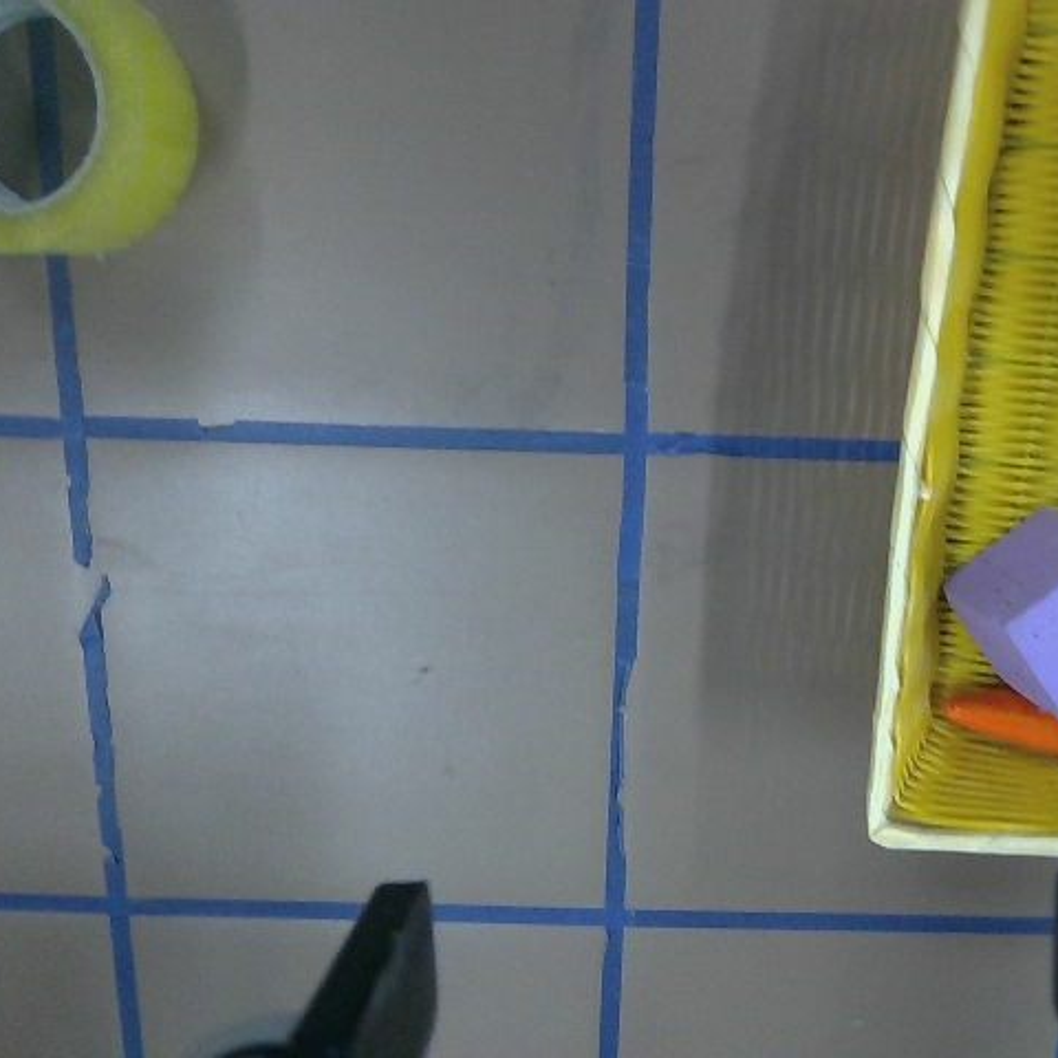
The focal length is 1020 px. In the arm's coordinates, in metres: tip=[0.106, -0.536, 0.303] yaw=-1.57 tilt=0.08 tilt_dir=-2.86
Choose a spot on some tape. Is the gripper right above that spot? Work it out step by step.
Tape: at (131, 181)
Going straight down, the gripper lands at: (677, 537)
Offset right in the picture ~ -0.210 m
Offset up in the picture ~ 0.155 m
Picture right, in the arm's axes = (cos(yaw), sin(yaw)) = (cos(-1.57), sin(-1.57)) = (0.001, -1.000)
Picture up, in the arm's axes = (-sin(yaw), cos(yaw)) = (1.000, 0.001)
Move = offset right * picture right + offset up * picture up = -0.210 * (0.001, -1.000) + 0.155 * (1.000, 0.001) = (0.155, 0.210) m
Target = tip + move = (0.106, -0.536) + (0.155, 0.210) = (0.261, -0.326) m
Distance to move = sqrt(0.155**2 + 0.210**2) = 0.261 m
Lined up (within 0.02 m)? 0.261 >= 0.02, so no
